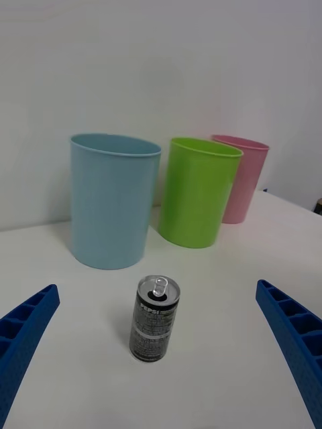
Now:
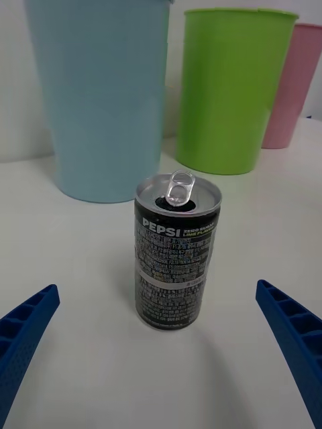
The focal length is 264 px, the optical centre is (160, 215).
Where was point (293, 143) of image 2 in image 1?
[247, 218]
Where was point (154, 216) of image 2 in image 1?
[147, 303]
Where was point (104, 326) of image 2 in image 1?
[111, 358]
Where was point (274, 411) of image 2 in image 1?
[199, 406]
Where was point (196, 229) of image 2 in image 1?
[166, 310]
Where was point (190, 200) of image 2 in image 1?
[165, 293]
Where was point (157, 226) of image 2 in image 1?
[148, 308]
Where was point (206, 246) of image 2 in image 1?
[171, 317]
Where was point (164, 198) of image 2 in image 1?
[151, 291]
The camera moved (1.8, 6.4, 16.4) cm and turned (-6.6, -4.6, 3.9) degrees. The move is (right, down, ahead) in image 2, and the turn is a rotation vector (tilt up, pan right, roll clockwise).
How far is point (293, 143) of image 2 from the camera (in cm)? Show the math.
In image 1: (247, 218)
Lens distortion: small
Corrected for the turn = (247, 218) rotated by (6.6, 4.6, -3.9) degrees = (271, 180)
Disparity in y = 180 - 143 = 37 px
Pixels from centre = 180 - 215 = -35 px
Depth = (focal length × move down - pixels from centre × move ahead) / disparity = (264 × 6.4 - (-35) × 16.4) / 37 = (1689.6 - (-574)) / 37 = 2263.6 / 37 = 61.2 cm
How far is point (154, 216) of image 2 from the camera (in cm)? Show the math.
In image 1: (147, 303)
Lens distortion: small
Corrected for the turn = (147, 303) rotated by (6.6, 4.6, -3.9) degrees = (173, 270)
Disparity in y = 270 - 216 = 54 px
Pixels from centre = 270 - 215 = 55 px
Depth = (focal length × move down - pixels from centre × move ahead) / disparity = (264 × 6.4 - 55 × 16.4) / 54 = (1689.6 - 902) / 54 = 787.6 / 54 = 14.6 cm
